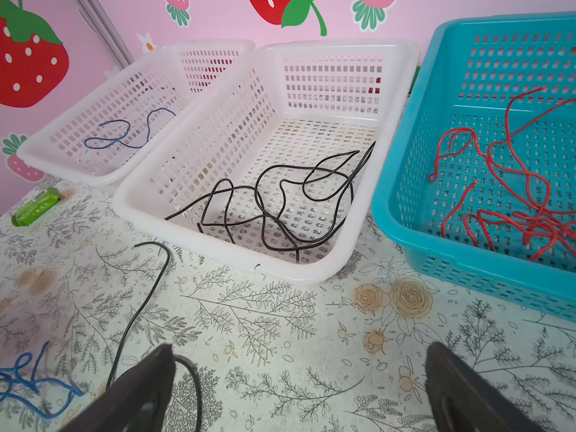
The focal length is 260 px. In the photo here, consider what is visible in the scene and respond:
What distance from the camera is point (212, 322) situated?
0.946 ft

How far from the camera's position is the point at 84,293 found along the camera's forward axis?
357 mm

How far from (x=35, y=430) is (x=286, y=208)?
335mm

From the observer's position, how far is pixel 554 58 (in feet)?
0.994

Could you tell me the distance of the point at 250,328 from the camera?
0.275 metres

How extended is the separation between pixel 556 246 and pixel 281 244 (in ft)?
0.932

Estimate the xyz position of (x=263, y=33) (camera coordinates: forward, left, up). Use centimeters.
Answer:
(50.9, 4.8, 34.0)

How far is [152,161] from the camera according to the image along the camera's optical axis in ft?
1.015

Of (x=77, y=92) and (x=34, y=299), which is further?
(x=77, y=92)

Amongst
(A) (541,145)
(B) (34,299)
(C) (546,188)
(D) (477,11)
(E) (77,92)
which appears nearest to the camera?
(C) (546,188)

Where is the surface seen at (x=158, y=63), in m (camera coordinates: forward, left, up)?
(0.559, 0.275, 0.305)

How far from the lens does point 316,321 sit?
0.261 metres

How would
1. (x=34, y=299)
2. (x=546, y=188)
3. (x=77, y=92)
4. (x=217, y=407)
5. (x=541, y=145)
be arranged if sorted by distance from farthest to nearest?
(x=77, y=92), (x=34, y=299), (x=541, y=145), (x=546, y=188), (x=217, y=407)

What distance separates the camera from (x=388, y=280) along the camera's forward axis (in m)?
0.265

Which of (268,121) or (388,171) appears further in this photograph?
(268,121)

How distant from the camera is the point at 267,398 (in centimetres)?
23.4

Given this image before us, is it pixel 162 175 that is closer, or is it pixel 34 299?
pixel 162 175

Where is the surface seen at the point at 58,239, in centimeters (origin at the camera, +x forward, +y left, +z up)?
(43.7, 37.2, -3.6)

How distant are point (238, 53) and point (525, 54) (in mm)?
443

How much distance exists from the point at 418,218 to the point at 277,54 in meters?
0.334

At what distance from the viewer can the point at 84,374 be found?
292 mm

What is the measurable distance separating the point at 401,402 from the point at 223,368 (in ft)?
0.537
